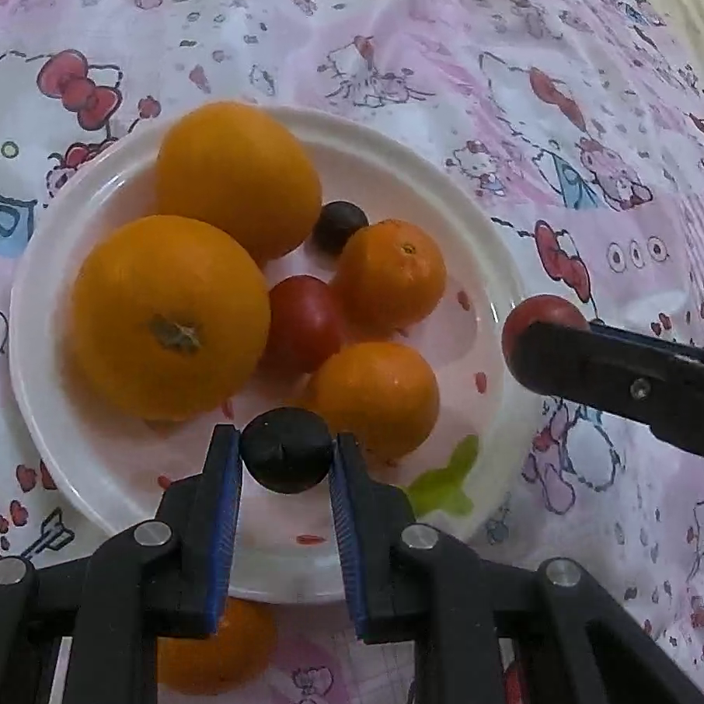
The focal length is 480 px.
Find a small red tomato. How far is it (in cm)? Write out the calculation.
Location: (308, 325)
Opposite edges: (303, 372), (311, 276)
Apparent size = √((311 − 303)² + (372 − 276)²) = 96 px
Physical size ≈ 3.4 cm
Depth = focal length × physical size / apparent size = 480 × 3.4 / 96 = 17.0 cm
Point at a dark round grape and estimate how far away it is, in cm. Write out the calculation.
Location: (286, 444)
Opposite edges: (286, 407), (286, 493)
Apparent size = 493 − 407 = 86 px
Physical size ≈ 2.2 cm
Depth = focal length × physical size / apparent size = 480 × 2.2 / 86 = 12.3 cm
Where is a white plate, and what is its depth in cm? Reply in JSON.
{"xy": [105, 458], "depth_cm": 13.6}
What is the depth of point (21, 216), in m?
0.17
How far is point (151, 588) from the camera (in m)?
0.07
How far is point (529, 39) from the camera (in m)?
0.30
